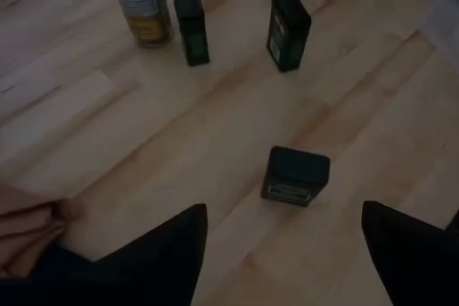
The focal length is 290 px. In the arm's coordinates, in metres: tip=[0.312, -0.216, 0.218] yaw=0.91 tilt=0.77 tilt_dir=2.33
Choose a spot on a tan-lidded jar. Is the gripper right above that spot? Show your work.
Tan-lidded jar: at (157, 34)
Going straight down, the gripper lands at: (240, 261)
Offset right in the picture ~ -0.124 m
Offset up in the picture ~ 0.295 m
Picture right, in the arm's axes = (cos(yaw), sin(yaw)) = (cos(0.91), sin(0.91)) = (0.614, 0.790)
Picture up, in the arm's axes = (-sin(yaw), cos(yaw)) = (-0.790, 0.614)
Move = offset right * picture right + offset up * picture up = -0.124 * (0.614, 0.790) + 0.295 * (-0.790, 0.614) = (-0.309, 0.083) m
Target = tip + move = (0.312, -0.216) + (-0.309, 0.083) = (0.003, -0.133) m
Distance to move = sqrt((-0.309)**2 + 0.083**2) = 0.320 m
Lined up (within 0.02 m)? 0.320 >= 0.02, so no
